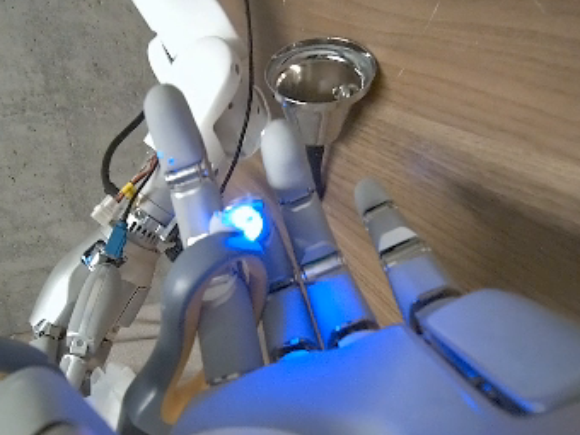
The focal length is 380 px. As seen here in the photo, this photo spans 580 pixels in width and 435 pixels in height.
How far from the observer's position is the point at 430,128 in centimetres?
24.7

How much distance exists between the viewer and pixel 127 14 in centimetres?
77.4

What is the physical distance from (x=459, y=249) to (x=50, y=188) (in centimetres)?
88.0

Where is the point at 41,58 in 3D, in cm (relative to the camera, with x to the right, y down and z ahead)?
(-49.7, -29.0, 73.0)

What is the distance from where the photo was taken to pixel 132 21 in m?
0.781

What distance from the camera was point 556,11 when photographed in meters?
0.181

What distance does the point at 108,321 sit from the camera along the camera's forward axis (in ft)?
0.953

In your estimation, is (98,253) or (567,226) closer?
(567,226)

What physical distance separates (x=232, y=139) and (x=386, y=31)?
0.455ft

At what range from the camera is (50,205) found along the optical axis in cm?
83.3

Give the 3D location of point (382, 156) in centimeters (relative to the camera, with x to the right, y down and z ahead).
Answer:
(6.4, -3.9, 28.9)

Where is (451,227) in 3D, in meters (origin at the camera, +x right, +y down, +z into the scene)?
(0.094, 0.007, 0.240)

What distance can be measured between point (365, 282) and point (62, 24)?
76.0cm

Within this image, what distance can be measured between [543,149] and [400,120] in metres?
0.094

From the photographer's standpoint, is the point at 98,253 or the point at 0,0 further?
the point at 0,0

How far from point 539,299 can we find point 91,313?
0.288m

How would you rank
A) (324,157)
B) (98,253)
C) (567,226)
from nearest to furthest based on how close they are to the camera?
(567,226), (98,253), (324,157)

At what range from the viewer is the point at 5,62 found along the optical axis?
70.4 centimetres

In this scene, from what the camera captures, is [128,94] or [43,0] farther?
[128,94]

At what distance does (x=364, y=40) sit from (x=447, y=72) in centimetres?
8.2

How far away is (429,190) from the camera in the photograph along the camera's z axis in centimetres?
25.2

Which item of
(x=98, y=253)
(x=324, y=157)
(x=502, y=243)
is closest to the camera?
(x=502, y=243)

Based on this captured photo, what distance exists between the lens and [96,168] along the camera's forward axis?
0.855 meters
